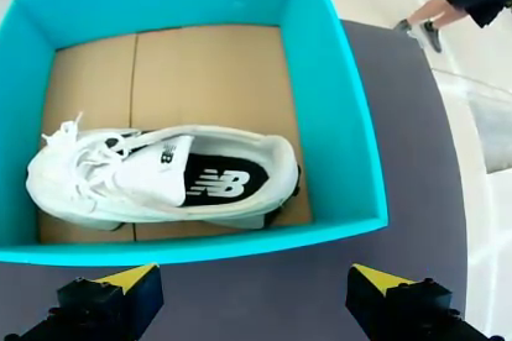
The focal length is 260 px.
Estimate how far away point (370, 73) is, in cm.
37.1
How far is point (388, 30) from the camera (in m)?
0.40
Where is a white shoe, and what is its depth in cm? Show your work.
Pixel: (165, 179)
Opposite edges: (161, 222), (164, 129)
Apparent size = sqrt((164 - 161)**2 + (222 - 129)**2) = 93 px
Actual size ~ 7.2 cm
Depth = focal length * actual size / apparent size = 260 * 7.2 / 93 = 20.1 cm
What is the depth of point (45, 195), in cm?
19.9
